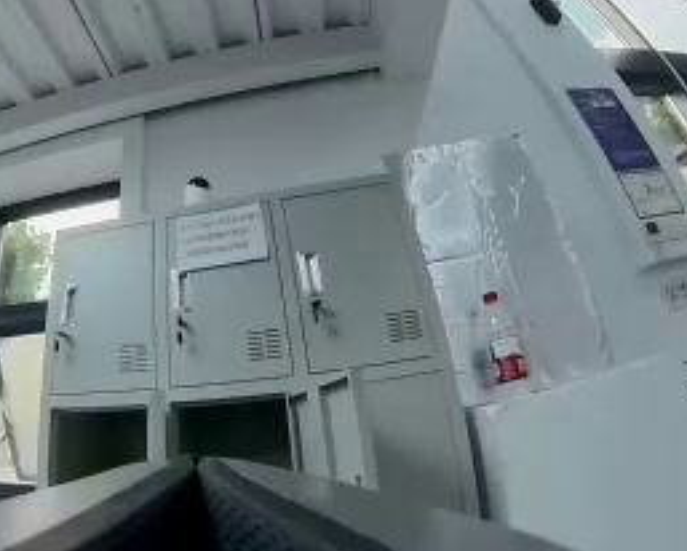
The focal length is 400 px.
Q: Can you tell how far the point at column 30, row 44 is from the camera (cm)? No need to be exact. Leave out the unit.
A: 125
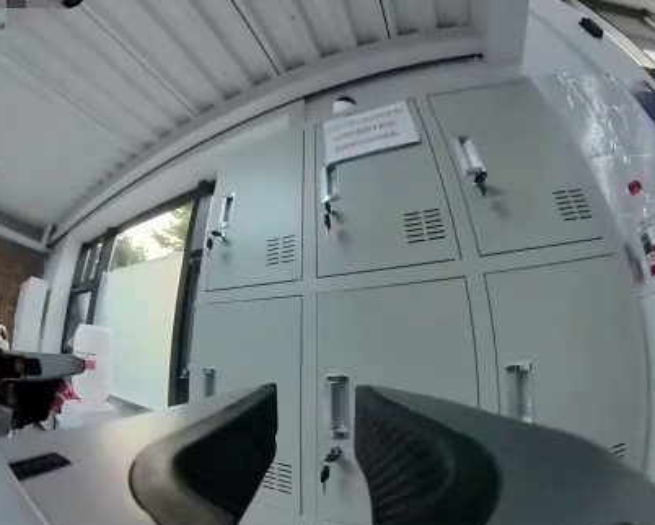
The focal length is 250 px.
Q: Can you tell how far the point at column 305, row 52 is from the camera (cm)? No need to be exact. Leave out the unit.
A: 127
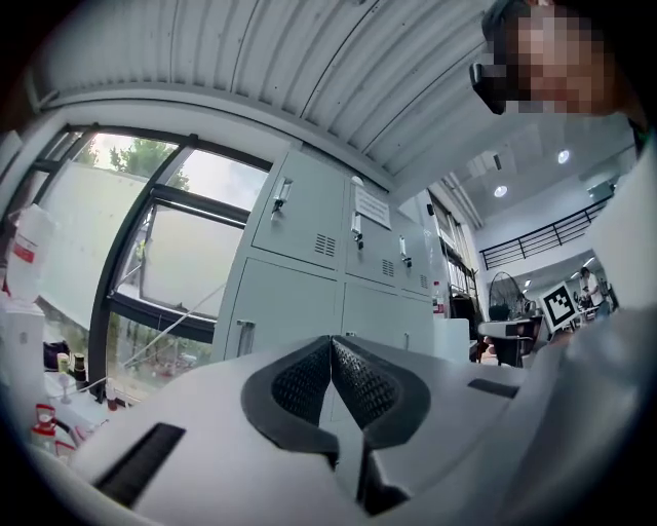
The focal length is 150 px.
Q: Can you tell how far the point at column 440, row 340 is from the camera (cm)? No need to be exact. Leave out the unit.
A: 65
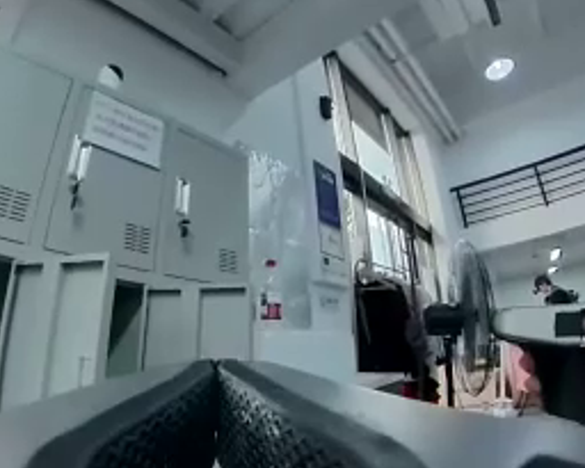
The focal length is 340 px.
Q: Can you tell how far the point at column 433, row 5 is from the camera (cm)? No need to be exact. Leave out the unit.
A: 412
